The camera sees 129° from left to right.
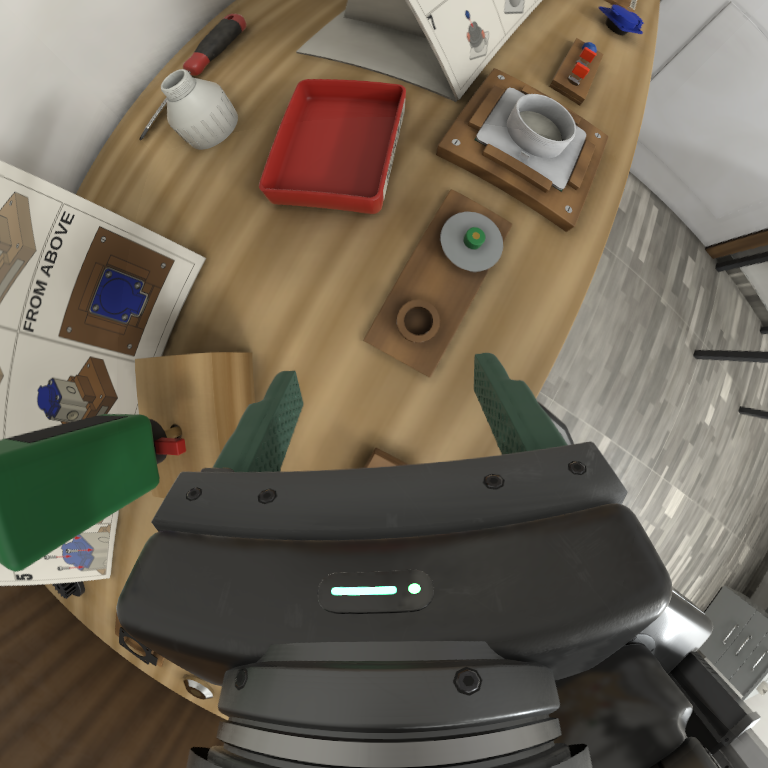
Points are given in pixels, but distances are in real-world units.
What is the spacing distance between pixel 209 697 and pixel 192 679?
39mm

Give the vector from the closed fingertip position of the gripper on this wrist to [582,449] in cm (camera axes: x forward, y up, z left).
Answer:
(-9.1, -1.8, -4.8)

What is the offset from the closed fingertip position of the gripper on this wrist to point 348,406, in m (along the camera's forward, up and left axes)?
(0.107, -0.020, 0.029)

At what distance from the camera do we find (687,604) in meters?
0.21

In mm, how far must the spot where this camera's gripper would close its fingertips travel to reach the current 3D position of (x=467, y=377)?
123

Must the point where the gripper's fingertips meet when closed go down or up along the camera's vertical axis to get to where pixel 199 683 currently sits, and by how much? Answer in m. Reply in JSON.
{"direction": "down", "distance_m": 0.435}

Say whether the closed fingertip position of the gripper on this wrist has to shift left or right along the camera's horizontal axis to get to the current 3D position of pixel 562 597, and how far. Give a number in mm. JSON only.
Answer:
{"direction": "right", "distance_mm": 28}

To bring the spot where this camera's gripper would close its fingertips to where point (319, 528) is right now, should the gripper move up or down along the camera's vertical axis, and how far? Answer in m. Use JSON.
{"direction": "down", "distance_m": 0.031}

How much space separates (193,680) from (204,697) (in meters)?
0.03

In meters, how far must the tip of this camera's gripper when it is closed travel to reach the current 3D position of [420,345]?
0.10

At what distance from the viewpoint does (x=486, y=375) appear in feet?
0.45

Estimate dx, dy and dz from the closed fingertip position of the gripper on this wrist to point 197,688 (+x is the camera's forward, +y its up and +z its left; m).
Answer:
(0.132, -0.442, 0.270)

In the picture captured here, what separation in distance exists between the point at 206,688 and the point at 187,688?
0.114ft

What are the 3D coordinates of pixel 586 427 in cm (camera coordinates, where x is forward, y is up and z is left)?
(103.3, -15.1, -70.5)

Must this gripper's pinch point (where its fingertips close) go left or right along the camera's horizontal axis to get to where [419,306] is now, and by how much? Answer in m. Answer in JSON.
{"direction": "right", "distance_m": 0.025}

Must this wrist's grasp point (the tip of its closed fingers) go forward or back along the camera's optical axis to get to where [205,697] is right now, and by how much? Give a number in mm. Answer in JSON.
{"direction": "forward", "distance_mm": 132}

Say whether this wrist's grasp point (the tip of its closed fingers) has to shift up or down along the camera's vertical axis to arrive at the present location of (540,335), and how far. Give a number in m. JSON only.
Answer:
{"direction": "up", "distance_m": 0.039}

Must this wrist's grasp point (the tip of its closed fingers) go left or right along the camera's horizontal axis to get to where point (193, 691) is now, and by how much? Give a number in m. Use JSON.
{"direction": "left", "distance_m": 0.289}

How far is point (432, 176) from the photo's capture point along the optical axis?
0.25m

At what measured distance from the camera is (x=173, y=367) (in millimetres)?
200
